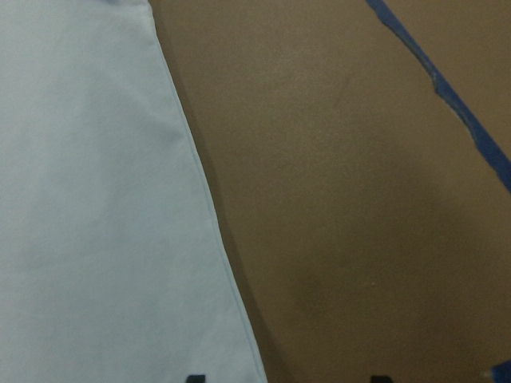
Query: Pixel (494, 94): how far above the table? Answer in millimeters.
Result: 0
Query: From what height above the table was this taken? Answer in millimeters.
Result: 196
